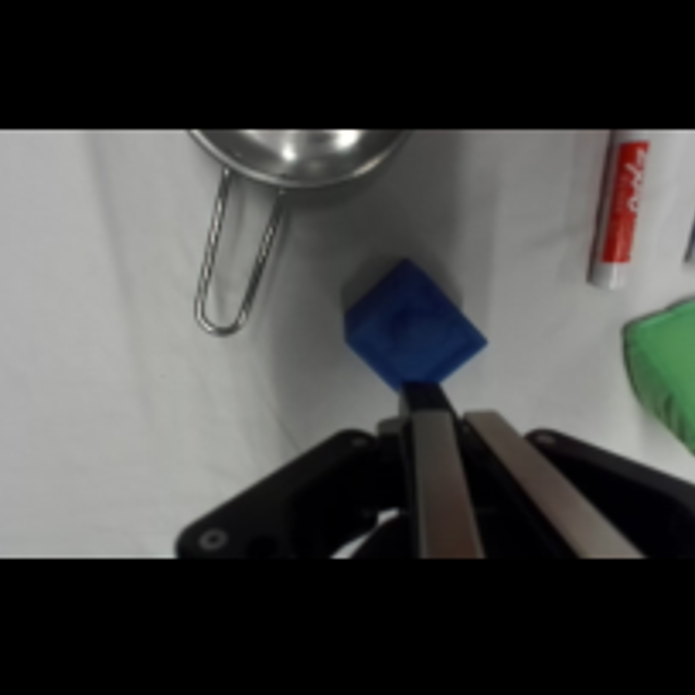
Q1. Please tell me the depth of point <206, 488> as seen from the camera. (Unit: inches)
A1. About 12.2in.

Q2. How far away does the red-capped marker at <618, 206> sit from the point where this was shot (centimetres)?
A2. It's about 24.3cm away.

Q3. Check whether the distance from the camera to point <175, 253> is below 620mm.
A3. Yes.

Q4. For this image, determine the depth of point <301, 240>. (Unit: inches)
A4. That's 10.0in.

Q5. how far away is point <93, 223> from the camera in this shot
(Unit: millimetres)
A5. Point <93, 223> sits about 247mm away.

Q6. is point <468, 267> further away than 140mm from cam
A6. Yes.

